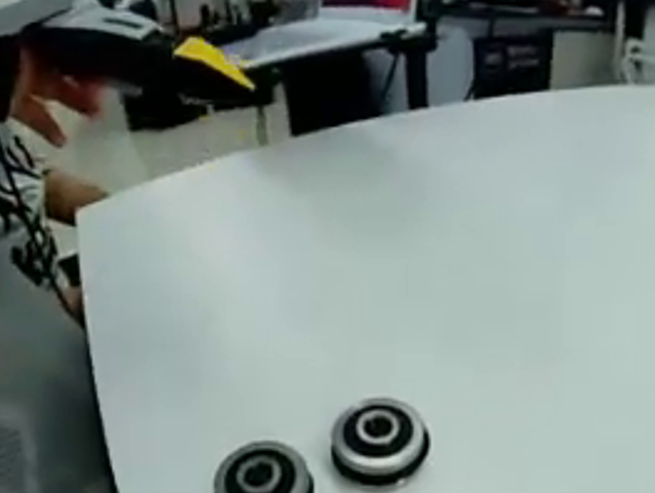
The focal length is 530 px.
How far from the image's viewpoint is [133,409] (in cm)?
27.4

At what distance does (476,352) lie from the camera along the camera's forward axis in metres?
0.279

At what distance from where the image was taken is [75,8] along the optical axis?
0.793 ft

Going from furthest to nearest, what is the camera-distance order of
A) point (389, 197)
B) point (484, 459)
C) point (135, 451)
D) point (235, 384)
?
point (389, 197) → point (235, 384) → point (135, 451) → point (484, 459)

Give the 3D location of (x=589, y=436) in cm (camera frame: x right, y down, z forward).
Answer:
(12.6, 8.8, 21.9)

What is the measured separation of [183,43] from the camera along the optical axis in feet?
0.839

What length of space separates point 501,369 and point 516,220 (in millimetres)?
170

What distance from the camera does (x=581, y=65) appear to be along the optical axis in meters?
1.991

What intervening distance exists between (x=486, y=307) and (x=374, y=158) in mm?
260

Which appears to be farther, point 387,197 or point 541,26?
point 541,26

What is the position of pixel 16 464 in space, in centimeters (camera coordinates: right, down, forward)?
(-16.2, 10.2, 21.8)

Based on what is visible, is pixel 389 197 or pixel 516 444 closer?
pixel 516 444

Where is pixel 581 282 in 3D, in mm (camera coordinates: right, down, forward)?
(168, 20, 322)

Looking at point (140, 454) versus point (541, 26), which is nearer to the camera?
point (140, 454)

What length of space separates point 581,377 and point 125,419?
25.2 cm

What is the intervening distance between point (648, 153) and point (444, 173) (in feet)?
0.824

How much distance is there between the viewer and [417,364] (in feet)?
0.910

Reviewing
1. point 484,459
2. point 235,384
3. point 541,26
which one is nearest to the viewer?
point 484,459

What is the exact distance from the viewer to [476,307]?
1.027 feet

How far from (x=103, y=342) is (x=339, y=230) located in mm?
195

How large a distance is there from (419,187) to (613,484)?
315 millimetres

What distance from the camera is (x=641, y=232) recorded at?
0.367 metres

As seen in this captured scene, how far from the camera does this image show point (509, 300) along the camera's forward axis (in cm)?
31.5
